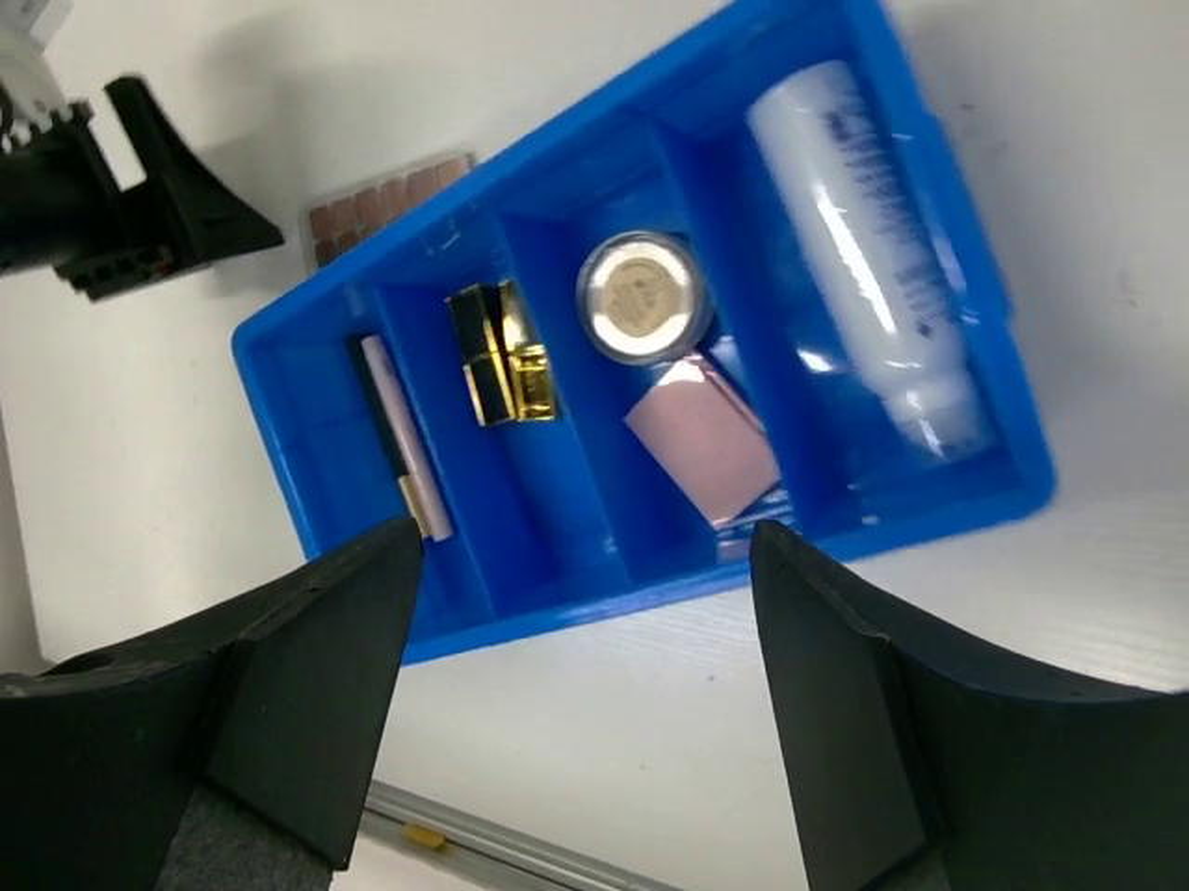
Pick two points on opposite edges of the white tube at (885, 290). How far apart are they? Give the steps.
True size ≈ 15.9 cm
Opposite edges: (788, 79), (961, 455)
Apparent size = √((961 − 788)² + (455 − 79)²) = 414 px
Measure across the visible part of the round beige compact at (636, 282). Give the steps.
True size ≈ 6.1 cm
Opposite edges: (622, 234), (660, 360)
Apparent size = √((660 − 622)² + (360 − 234)²) = 132 px
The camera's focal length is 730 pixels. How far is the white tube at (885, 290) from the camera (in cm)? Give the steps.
Depth = focal length × true size ÷ apparent size = 730 × 15.9 ÷ 414 = 28.0 cm
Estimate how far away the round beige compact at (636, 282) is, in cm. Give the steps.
Depth = focal length × true size ÷ apparent size = 730 × 6.1 ÷ 132 = 33.7 cm
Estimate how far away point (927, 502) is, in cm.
26.0
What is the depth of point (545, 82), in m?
0.375
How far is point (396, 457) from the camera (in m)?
0.440
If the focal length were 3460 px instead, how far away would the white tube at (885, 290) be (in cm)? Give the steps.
Depth = focal length × true size ÷ apparent size = 3460 × 15.9 ÷ 414 = 132.9 cm
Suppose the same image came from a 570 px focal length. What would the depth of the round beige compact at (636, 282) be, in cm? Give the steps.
Depth = focal length × true size ÷ apparent size = 570 × 6.1 ÷ 132 = 26.3 cm
